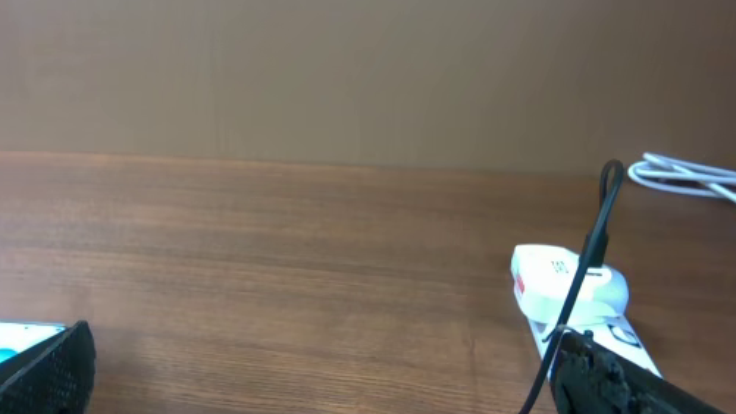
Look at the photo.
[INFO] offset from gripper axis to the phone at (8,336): left by 231 mm; down by 175 mm
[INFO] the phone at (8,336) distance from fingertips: 347 mm
